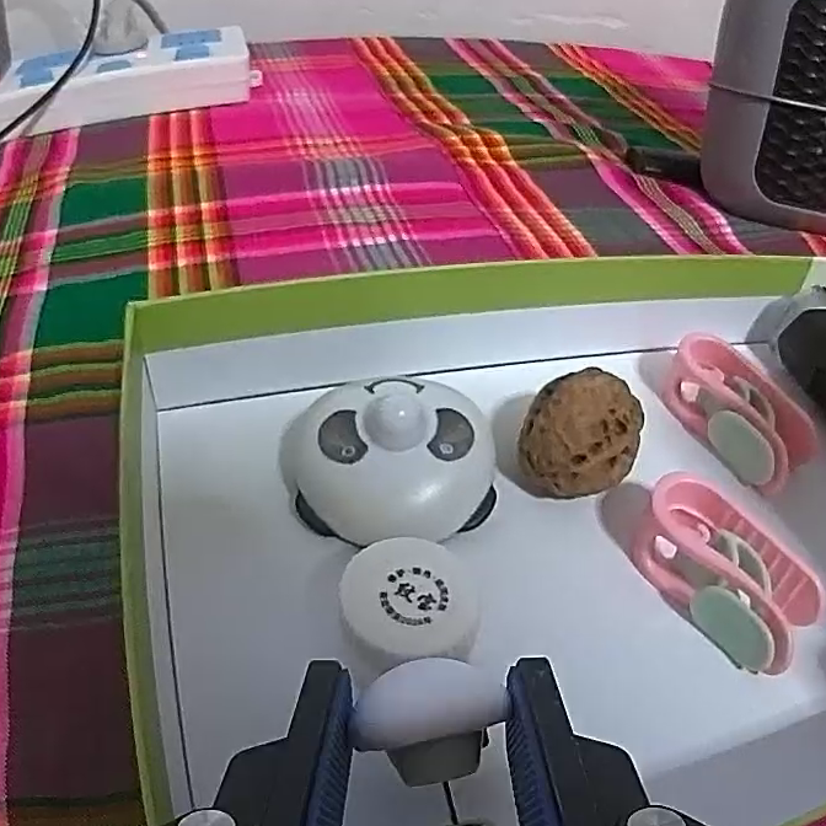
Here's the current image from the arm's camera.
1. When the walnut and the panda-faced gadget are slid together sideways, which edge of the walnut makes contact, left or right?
Left
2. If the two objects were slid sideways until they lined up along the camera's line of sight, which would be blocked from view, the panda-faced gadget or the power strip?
The power strip
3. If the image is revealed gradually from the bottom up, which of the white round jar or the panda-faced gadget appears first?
The white round jar
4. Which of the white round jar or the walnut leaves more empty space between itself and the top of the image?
The white round jar
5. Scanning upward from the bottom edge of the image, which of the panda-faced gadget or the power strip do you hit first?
The panda-faced gadget
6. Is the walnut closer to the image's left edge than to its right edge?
No
